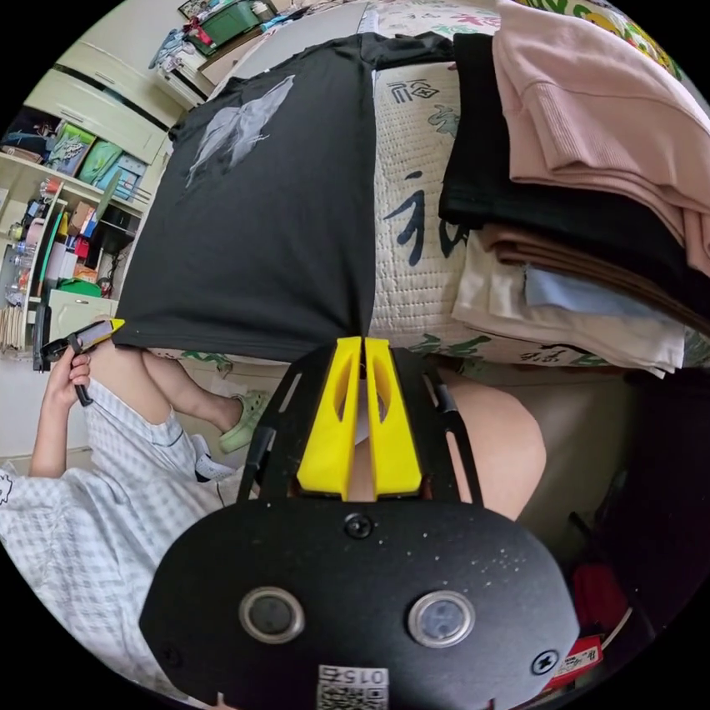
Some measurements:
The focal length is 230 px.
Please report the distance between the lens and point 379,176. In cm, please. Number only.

20.9

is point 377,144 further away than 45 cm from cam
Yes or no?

no

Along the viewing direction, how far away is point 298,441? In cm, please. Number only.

7.0

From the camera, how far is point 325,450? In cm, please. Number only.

6.8

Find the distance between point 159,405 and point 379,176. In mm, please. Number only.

563

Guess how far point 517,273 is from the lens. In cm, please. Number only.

15.3

